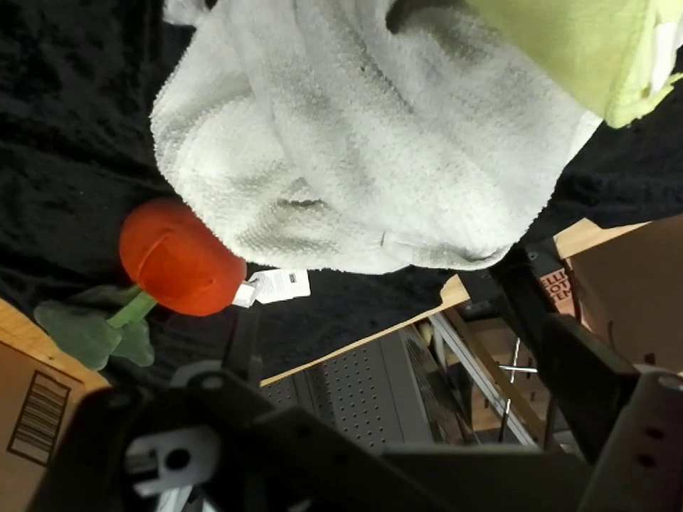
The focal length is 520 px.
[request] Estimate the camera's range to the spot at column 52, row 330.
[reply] 0.367 metres
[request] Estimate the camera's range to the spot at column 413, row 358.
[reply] 1.231 metres
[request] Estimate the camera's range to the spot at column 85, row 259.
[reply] 0.372 metres
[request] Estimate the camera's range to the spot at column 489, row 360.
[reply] 1.648 metres
